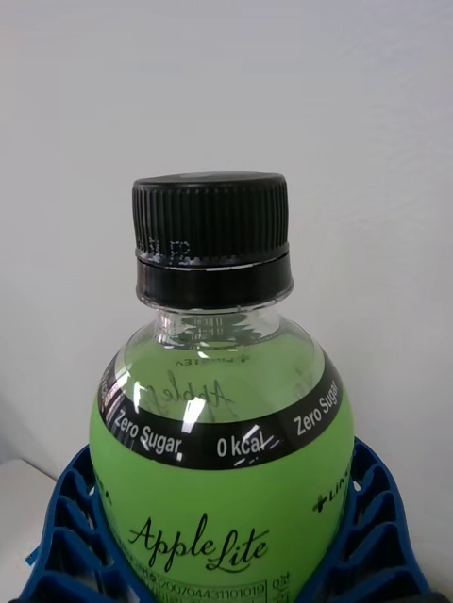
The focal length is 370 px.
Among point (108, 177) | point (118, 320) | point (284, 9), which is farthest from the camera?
point (118, 320)

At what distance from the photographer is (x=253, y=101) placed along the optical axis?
0.796 ft

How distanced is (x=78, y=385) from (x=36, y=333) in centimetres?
9.7

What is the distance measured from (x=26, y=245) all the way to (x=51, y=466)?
48.4cm

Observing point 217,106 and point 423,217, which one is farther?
point 217,106

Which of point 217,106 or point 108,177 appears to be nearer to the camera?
point 217,106

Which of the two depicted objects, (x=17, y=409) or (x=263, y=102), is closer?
(x=263, y=102)

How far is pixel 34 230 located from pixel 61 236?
4.8 centimetres

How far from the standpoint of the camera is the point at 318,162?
23.7 cm

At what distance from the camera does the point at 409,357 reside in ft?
0.85

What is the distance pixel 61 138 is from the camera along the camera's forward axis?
0.35 m

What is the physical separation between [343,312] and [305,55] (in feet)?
0.55

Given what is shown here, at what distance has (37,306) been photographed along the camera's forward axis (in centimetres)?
49.8

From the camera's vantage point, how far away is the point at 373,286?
253 mm

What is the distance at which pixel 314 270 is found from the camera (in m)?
0.27

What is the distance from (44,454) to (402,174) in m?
0.76

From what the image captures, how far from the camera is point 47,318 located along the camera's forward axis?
49.8 cm

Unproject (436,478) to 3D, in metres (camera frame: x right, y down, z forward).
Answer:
(0.167, 0.137, 0.287)

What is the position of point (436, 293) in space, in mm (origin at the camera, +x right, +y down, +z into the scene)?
(135, -7, 233)

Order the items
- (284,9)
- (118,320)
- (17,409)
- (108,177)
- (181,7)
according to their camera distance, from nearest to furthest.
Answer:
(284,9)
(181,7)
(108,177)
(118,320)
(17,409)

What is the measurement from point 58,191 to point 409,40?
0.33 meters

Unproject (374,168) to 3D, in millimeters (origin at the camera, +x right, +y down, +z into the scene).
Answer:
(92, -82, 223)

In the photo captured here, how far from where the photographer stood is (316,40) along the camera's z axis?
0.21m
